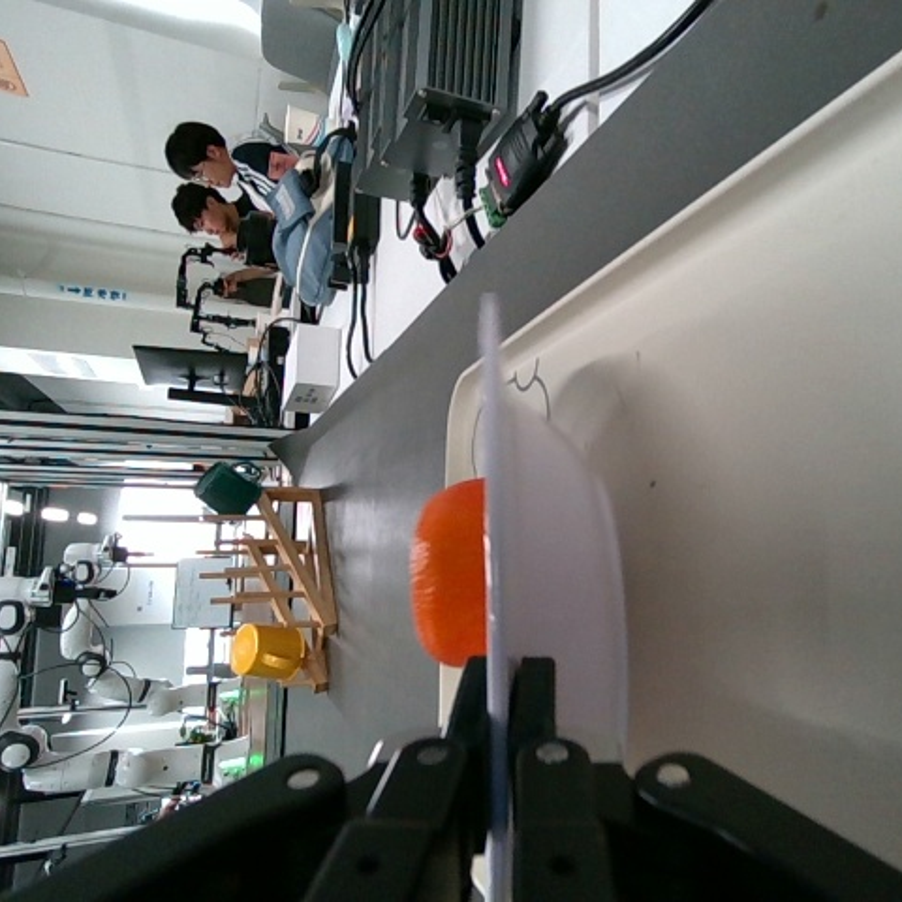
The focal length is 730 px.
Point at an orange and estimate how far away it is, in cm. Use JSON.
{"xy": [448, 564], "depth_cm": 21.4}
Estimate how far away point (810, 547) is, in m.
0.186
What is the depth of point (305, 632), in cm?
102.3
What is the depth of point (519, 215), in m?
0.407
